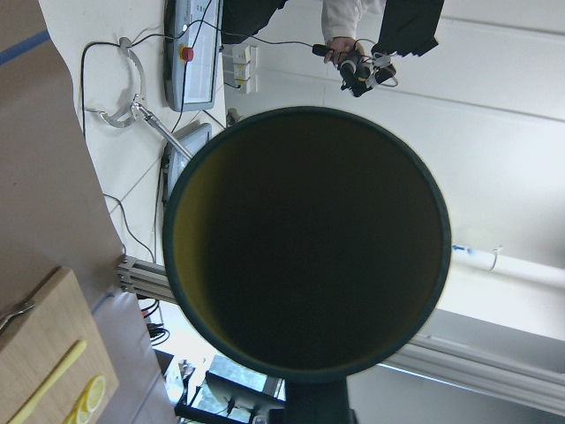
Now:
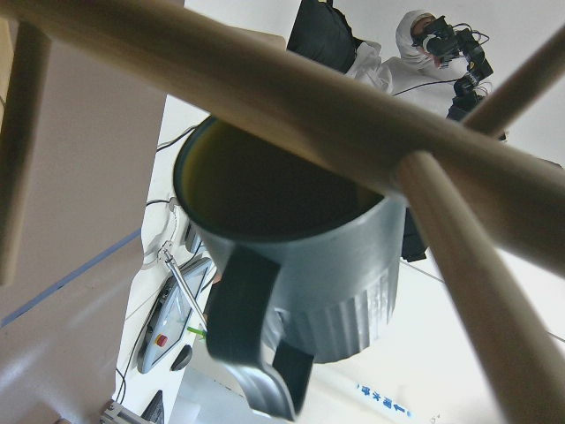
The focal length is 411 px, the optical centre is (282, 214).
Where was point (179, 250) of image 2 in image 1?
[165, 113]
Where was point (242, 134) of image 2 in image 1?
out of view
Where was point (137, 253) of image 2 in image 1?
[58, 67]
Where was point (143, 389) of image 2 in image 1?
hidden
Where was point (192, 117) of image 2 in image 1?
out of view
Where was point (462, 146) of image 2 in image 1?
out of view
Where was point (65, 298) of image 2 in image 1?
out of view
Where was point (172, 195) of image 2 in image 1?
[121, 35]
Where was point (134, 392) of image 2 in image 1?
hidden
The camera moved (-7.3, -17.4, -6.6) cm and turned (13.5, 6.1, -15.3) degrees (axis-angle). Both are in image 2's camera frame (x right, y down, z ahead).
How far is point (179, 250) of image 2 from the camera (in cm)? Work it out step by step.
In image 1: (165, 113)
Lens distortion: small
Corrected for the turn = (165, 113) rotated by (-13.5, -6.1, 15.3) degrees = (140, 176)
Disparity in y = 176 − 250 = -74 px
Pixels from centre = 176 − 214 = -38 px
Depth = (focal length × move down − pixels from centre × move ahead) ÷ disparity = (411 × (-17.4) − (-38) × (-6.6)) ÷ (-74) = (-7151.4 − 250.8) ÷ (-74) = -7402.2 ÷ (-74) = 100.0 cm
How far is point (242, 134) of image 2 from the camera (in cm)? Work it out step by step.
In image 1: out of view, so can't triangulate
Depth by eye ≈ 14.9 cm
